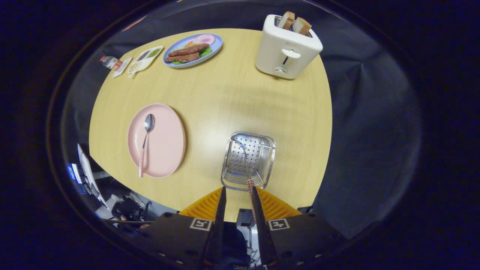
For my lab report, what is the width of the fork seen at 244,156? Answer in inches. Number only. 4.7
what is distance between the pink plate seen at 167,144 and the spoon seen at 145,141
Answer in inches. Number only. 3.3
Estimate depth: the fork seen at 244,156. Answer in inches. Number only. 11.0
